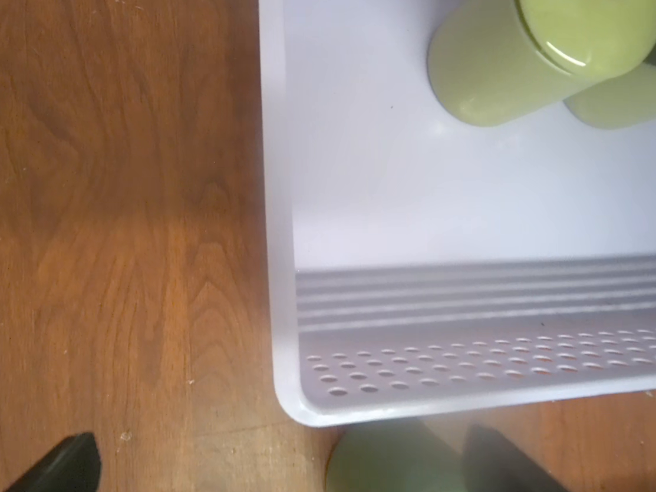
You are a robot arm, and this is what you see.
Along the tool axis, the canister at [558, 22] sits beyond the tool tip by 13.7 cm.
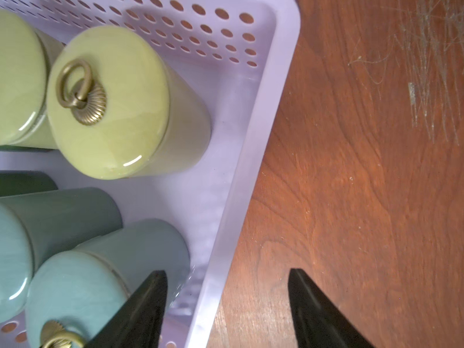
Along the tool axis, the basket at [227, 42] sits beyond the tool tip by 9.5 cm.
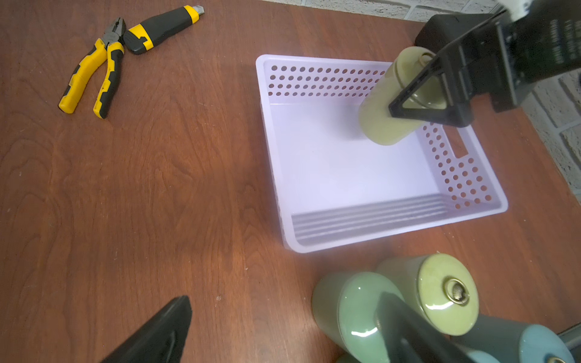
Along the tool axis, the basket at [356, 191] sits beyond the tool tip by 23.5 cm.
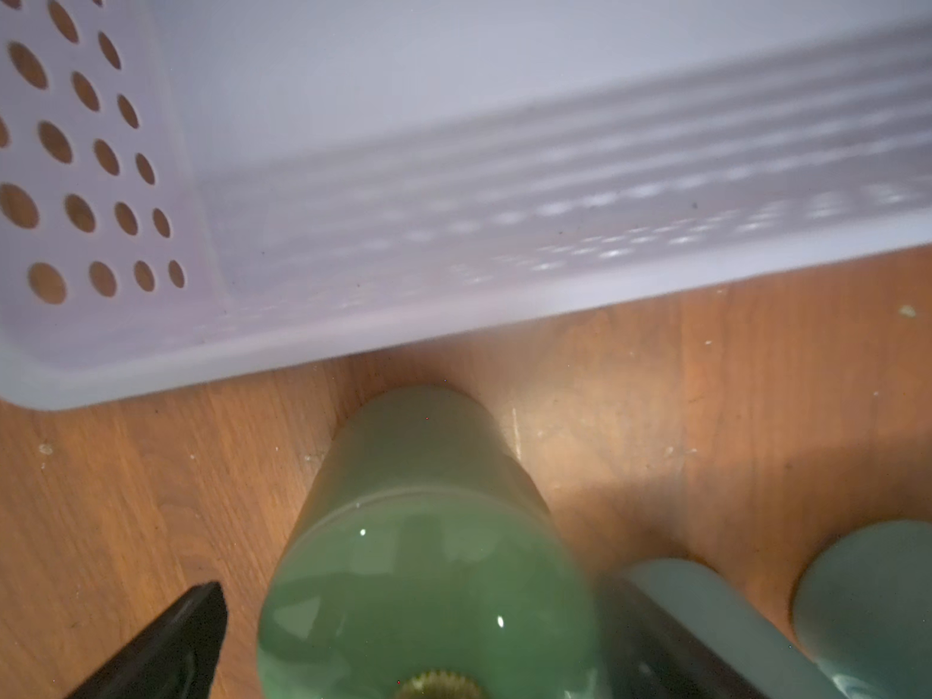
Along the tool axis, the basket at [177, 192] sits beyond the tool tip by 8.8 cm.
